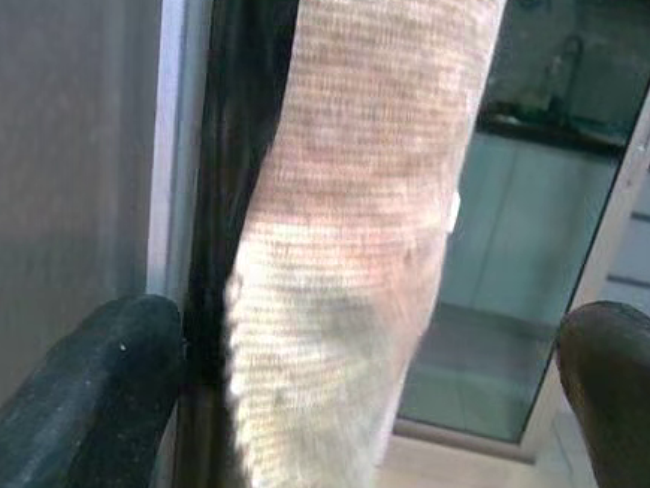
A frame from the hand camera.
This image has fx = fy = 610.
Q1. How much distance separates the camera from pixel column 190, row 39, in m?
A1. 0.079 m.

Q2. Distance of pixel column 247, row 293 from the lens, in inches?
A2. 3.3 in.

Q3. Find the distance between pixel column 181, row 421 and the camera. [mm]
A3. 94 mm.

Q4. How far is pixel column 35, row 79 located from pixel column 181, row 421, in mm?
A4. 54 mm.

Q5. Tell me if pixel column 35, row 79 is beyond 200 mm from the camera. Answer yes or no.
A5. No.

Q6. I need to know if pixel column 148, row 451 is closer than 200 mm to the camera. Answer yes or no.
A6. Yes.

